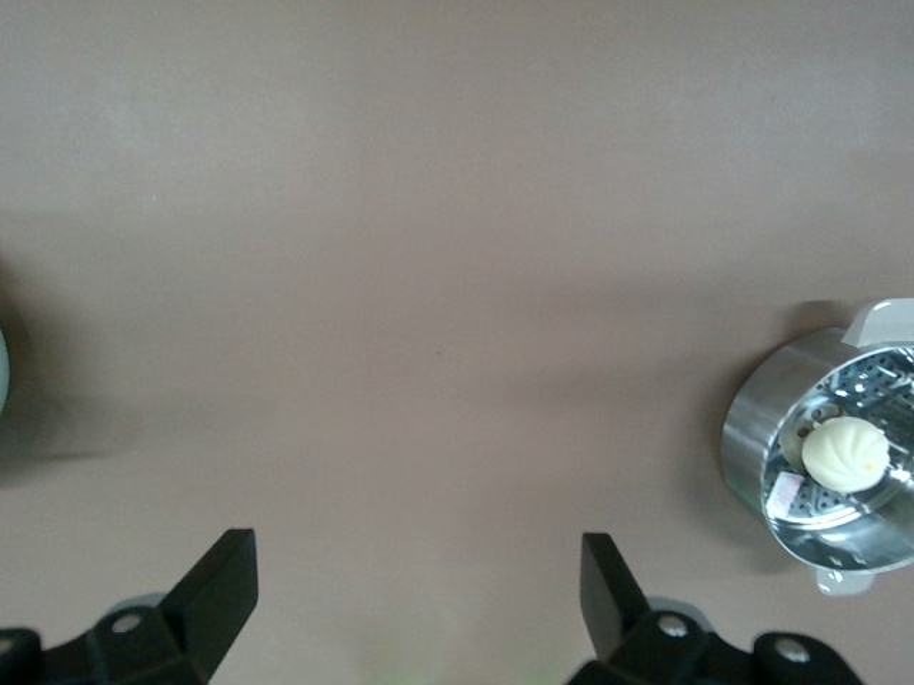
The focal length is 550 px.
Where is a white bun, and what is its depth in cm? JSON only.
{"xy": [843, 454], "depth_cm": 54.1}
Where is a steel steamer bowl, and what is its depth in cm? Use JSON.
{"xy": [756, 428], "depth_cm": 52.2}
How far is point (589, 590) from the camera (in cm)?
14.4
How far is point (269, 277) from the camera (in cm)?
51.1
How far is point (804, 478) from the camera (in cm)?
59.5
